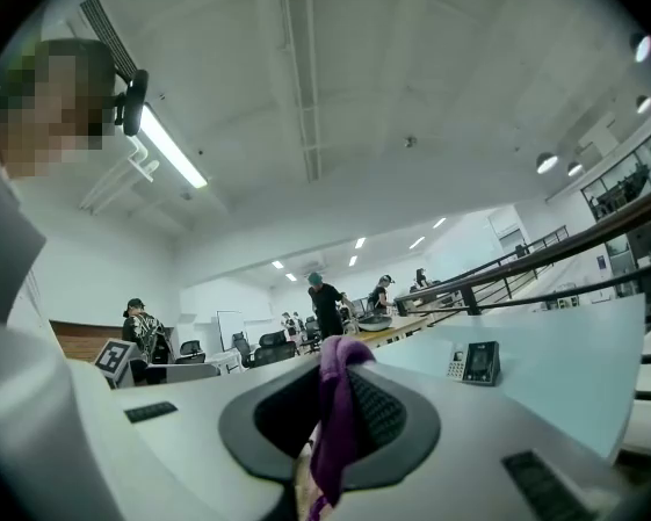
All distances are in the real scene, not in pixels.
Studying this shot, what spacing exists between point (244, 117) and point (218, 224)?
6.227ft

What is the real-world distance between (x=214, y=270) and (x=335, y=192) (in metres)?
2.539

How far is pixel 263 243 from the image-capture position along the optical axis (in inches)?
112.41

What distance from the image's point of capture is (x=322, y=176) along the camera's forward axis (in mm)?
3063

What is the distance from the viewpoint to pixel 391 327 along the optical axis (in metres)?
1.751

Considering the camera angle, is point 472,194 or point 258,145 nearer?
point 258,145

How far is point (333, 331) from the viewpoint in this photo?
2.306 meters

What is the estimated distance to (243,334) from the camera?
425.1 centimetres

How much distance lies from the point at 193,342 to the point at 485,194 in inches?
237.31

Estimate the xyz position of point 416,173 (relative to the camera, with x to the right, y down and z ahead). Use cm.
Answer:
(173.7, -170.8, 297.5)

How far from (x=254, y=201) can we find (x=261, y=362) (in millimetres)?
2635

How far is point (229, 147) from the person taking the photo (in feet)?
6.749

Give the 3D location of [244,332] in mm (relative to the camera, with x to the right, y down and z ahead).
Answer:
(-2284, 1990, 4442)

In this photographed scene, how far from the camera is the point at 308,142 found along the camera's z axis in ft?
7.563

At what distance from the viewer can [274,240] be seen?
285.8 cm

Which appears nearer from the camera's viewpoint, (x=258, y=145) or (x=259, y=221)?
(x=258, y=145)

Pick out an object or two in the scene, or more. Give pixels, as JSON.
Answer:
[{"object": "purple cloth", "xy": [335, 440]}]

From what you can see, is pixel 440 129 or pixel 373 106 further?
pixel 440 129
